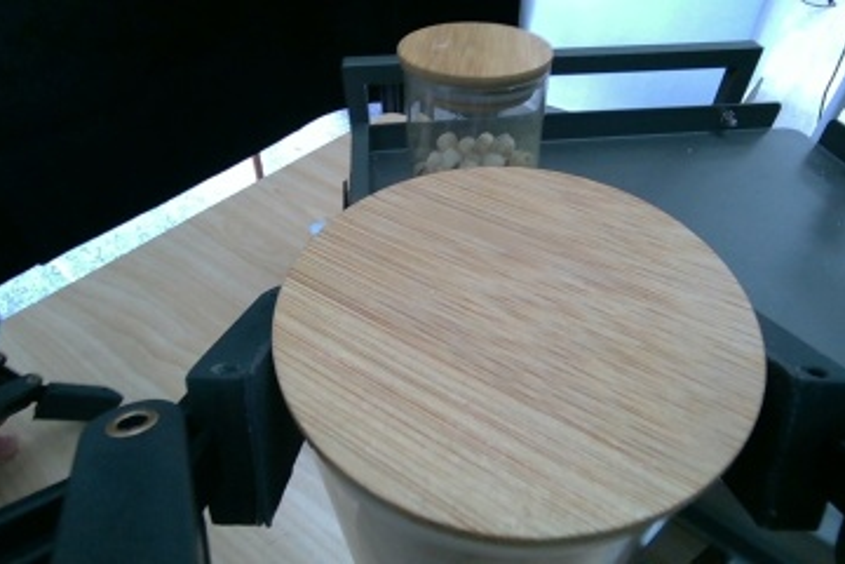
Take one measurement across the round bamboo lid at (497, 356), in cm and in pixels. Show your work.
Physical span ≈ 6.5 cm
Edges: (275, 356), (764, 356)
Span in pixels = 764 - 275 = 489 px
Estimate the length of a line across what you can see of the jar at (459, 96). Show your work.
Physical span ≈ 5.4 cm
Edges: (406, 101), (546, 90)
Span in pixels = √((546 - 406)² + (101 - 90)²) = 140 px
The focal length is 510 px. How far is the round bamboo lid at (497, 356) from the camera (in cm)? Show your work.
Depth = focal length × physical span / span in pixels = 510 × 6.5 / 489 = 6.8 cm
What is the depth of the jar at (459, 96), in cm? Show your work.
Depth = focal length × physical span / span in pixels = 510 × 5.4 / 140 = 19.7 cm
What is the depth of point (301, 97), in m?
1.334
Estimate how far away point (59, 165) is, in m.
0.928
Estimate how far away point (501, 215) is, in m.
0.088
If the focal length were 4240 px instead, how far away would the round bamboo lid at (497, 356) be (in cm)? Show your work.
Depth = focal length × physical span / span in pixels = 4240 × 6.5 / 489 = 56.4 cm
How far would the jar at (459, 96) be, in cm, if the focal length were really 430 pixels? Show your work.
Depth = focal length × physical span / span in pixels = 430 × 5.4 / 140 = 16.6 cm
